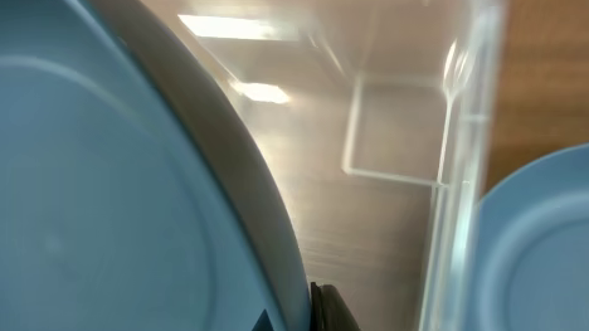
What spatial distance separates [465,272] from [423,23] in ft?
0.62

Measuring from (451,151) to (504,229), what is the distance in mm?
64

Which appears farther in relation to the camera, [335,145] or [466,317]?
[335,145]

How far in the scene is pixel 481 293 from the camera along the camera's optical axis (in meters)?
0.27

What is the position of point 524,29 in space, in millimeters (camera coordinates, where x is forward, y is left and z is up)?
(282, -166, 98)

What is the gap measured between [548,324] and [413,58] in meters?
0.20

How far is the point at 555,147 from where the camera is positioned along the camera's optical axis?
26.5 cm

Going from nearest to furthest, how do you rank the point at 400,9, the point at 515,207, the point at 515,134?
1. the point at 515,207
2. the point at 515,134
3. the point at 400,9

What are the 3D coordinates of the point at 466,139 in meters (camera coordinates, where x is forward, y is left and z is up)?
(0.286, -0.123, 0.019)

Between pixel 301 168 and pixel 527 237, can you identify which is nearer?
pixel 527 237

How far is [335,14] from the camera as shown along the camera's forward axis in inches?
13.24

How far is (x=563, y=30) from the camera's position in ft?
0.89

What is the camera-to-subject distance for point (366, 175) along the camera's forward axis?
0.31 meters

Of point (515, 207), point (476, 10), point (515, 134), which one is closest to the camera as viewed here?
point (515, 207)

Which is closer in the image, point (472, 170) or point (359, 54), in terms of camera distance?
point (472, 170)

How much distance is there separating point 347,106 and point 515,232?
0.15 meters

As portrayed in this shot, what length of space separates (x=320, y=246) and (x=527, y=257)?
0.468 ft

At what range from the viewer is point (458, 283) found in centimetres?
27.5

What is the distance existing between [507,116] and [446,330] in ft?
0.50

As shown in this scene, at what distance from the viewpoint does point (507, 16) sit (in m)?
0.29

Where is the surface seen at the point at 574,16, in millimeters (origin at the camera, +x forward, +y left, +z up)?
(271, -197, 104)

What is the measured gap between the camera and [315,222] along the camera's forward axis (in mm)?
317

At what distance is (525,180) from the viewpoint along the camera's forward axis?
0.811 ft
